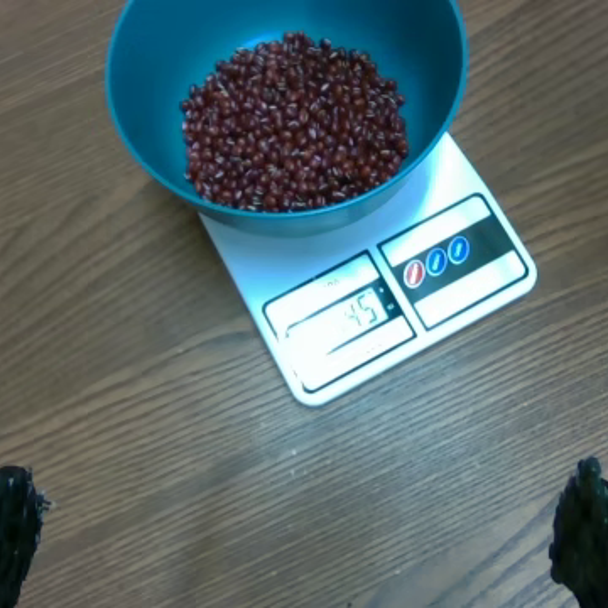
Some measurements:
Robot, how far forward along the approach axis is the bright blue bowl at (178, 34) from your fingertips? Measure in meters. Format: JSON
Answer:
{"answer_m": 0.258}
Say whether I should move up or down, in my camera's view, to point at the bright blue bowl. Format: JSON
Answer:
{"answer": "up"}
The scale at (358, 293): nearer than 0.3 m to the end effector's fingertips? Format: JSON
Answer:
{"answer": true}
